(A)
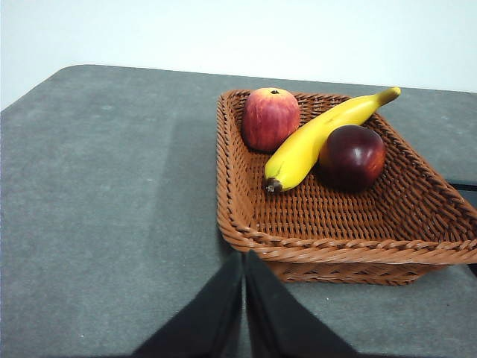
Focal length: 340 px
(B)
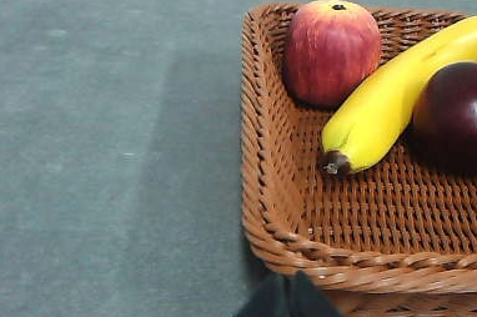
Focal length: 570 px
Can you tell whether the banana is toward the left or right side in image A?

right

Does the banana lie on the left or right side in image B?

right

